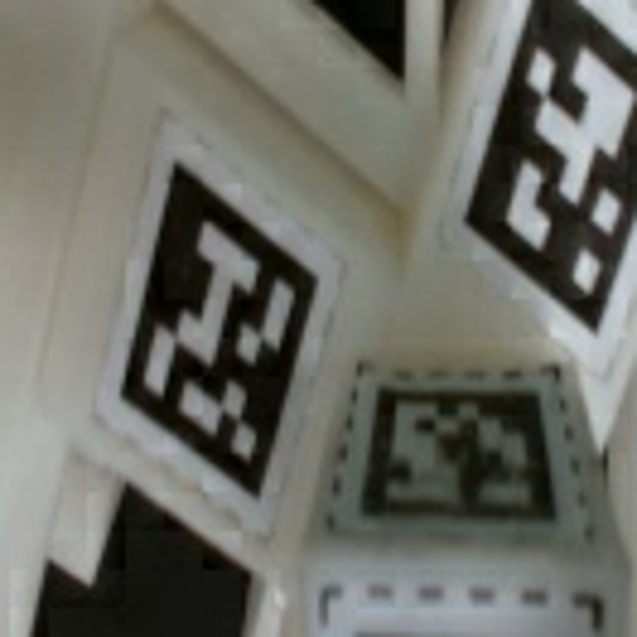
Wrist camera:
Q: camera-to-spot at (345,364) minus camera-to-post at (446,523)? I need it in mm. Roughly is fine.
A: Approximately 36 mm.
Q: Would you say the chair at (2,137) lies more than 200 mm from where the camera is? True or false?
A: false
Q: Which is more close to camera, the spot at (595,494) or the spot at (103,161)?
A: The spot at (595,494) is the nearer one.
Q: Please report the distance between the lens and the spot at (205,185). I need it in mm. Roughly is fine.
A: Roughly 103 mm.
Q: distance between the chair at (2,137) and the spot at (16,190)? I need it in mm. Roughly is fine.
A: 4 mm
Q: how far the spot at (345,364) from the post at (446,523)
I need it in mm. Roughly is fine.
A: Roughly 37 mm in a straight line.
